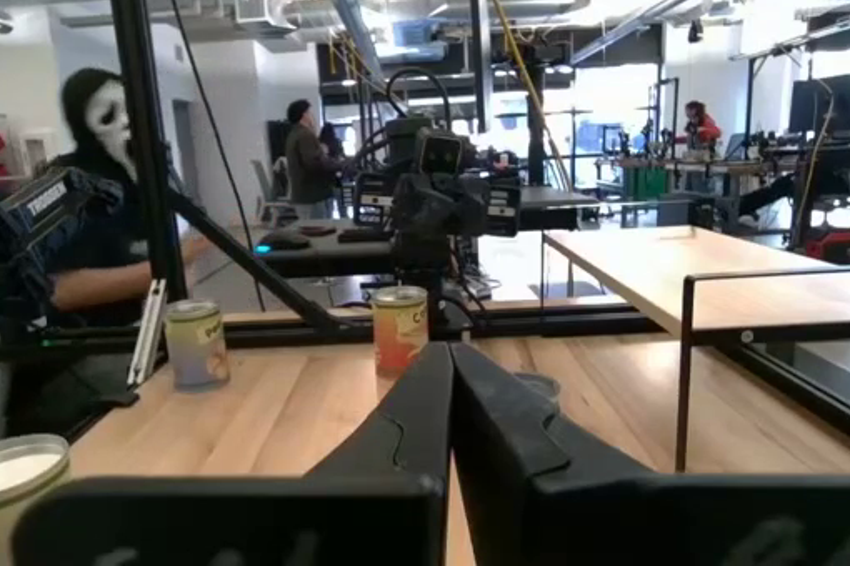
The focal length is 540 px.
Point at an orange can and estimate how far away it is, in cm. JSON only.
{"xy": [400, 313], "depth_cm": 59.2}
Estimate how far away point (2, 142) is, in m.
4.34
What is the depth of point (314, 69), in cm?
488.6
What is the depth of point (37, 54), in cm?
431.1
